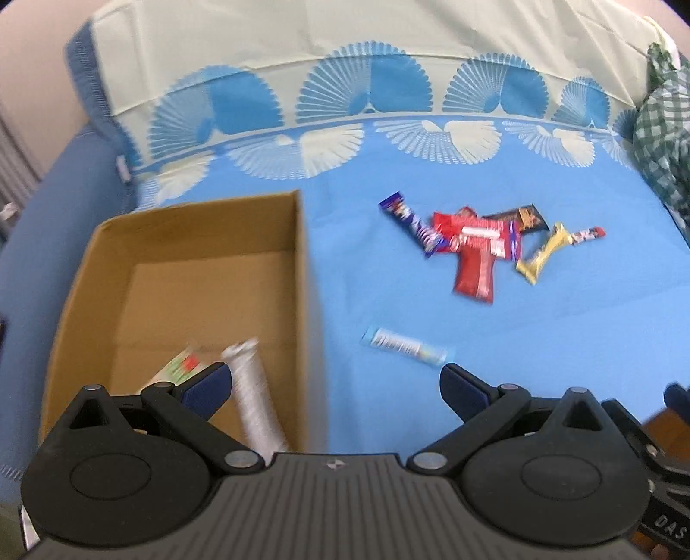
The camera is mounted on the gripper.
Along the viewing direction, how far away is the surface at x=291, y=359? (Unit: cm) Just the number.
34.3
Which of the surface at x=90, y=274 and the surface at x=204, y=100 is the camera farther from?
surface at x=204, y=100
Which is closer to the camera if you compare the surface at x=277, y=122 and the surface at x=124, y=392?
surface at x=124, y=392
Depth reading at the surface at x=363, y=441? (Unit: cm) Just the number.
31.8
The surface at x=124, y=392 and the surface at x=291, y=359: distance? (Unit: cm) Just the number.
22.4
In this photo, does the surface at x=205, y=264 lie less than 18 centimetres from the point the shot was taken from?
No.
